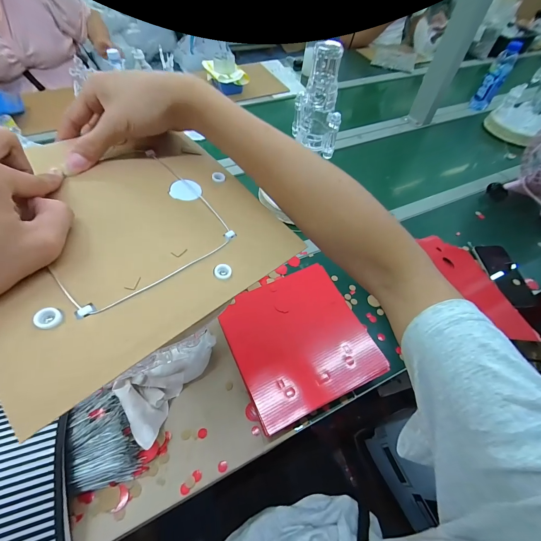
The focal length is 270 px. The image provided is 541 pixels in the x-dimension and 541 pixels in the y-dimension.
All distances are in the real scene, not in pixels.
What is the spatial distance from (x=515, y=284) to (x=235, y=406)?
0.66 meters

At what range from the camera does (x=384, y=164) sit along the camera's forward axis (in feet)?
3.78

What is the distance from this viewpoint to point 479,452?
6.91 inches

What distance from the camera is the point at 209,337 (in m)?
0.47

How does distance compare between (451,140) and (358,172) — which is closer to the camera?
(358,172)

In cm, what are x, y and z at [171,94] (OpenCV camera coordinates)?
(-8.2, -14.5, 22.3)

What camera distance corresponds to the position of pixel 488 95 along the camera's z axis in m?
1.12

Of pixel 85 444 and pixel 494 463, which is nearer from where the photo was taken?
pixel 494 463

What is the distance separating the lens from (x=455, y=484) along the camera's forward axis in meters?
0.21

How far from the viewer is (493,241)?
0.81 m

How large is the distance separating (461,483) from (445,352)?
103mm

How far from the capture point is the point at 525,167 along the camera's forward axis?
2.480ft

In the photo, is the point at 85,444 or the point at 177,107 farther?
the point at 85,444

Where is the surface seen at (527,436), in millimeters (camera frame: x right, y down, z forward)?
(150, 97, 158)

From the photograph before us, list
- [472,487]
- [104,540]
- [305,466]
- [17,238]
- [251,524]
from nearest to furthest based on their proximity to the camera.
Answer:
[17,238] < [472,487] < [104,540] < [251,524] < [305,466]

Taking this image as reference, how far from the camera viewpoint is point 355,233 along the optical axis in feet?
0.75

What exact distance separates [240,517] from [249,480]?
0.182ft

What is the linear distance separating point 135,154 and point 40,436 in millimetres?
432

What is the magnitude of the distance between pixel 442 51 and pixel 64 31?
1404 mm

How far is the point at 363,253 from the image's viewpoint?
0.23 m

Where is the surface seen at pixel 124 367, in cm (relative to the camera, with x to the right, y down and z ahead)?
(-8.5, 5.6, 15.8)

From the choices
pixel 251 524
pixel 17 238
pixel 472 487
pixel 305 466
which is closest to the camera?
pixel 17 238

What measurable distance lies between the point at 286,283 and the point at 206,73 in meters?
1.03
